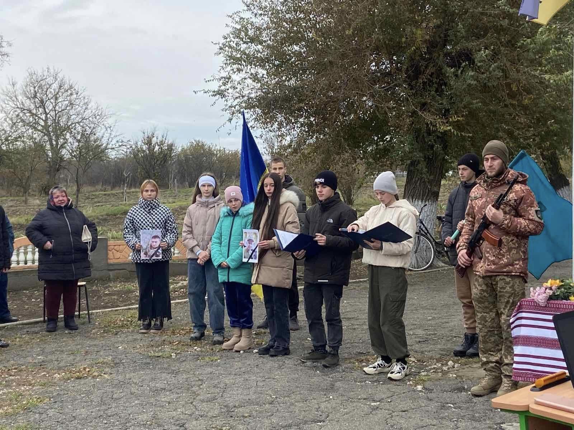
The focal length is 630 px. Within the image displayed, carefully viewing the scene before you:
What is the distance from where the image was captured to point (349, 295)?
1126 centimetres

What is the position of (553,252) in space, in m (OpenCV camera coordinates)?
(2.87, 0.40, 6.73)

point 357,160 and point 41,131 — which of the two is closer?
point 357,160

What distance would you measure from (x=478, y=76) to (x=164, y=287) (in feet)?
25.0

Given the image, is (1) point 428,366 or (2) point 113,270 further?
(2) point 113,270

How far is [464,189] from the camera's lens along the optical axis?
636cm

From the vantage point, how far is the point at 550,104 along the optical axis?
1255 cm

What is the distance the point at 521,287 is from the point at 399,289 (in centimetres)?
114

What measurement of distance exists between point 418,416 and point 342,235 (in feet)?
6.53

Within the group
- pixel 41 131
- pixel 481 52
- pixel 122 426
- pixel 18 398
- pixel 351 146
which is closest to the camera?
pixel 122 426

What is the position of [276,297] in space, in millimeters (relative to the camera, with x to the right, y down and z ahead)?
(-117, 887, 6688)

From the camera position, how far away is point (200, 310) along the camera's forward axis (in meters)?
7.74

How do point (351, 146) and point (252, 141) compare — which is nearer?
point (252, 141)

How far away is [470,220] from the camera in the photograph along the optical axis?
523cm

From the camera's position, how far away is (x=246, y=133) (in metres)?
8.55

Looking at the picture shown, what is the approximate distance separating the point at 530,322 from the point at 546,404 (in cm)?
171

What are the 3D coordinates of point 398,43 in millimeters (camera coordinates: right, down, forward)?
(2244, -3461, 12656)

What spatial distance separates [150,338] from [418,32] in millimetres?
7666

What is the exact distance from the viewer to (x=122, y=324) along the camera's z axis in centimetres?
891

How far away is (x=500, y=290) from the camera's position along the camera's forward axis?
4.85m

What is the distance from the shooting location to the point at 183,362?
21.8ft

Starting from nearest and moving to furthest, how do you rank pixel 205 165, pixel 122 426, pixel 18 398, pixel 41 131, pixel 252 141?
pixel 122 426 → pixel 18 398 → pixel 252 141 → pixel 41 131 → pixel 205 165

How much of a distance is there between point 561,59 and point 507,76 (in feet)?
3.59
